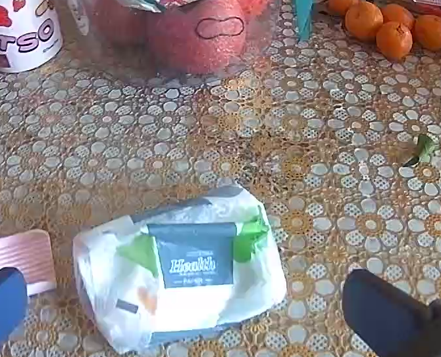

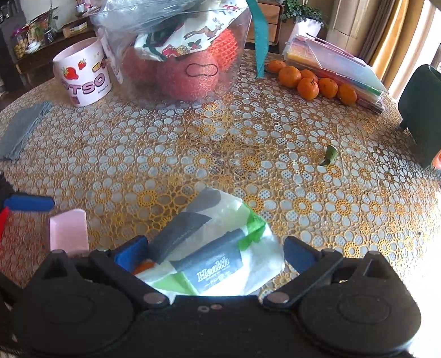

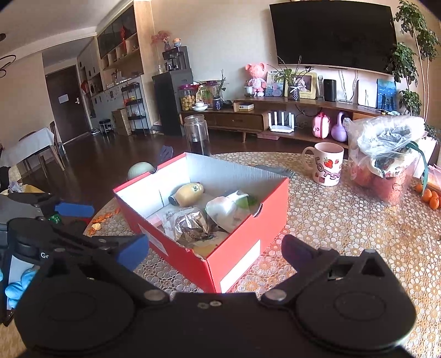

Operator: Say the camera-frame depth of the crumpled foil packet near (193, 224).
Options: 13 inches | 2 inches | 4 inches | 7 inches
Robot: 13 inches
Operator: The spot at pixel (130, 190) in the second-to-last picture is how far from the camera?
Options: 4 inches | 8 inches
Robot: 8 inches
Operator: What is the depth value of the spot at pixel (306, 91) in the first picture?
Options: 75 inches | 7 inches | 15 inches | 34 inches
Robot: 15 inches
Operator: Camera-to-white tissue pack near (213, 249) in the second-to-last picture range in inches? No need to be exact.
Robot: 4 inches.
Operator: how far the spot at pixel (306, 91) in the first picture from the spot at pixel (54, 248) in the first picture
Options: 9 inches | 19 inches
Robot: 9 inches
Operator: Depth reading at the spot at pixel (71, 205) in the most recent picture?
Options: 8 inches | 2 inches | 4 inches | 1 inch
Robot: 8 inches
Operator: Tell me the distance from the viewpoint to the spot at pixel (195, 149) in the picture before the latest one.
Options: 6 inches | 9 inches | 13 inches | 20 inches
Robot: 9 inches
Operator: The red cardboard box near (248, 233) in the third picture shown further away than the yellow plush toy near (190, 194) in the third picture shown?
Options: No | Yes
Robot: No
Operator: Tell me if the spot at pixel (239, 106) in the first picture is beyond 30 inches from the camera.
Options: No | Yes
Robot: No
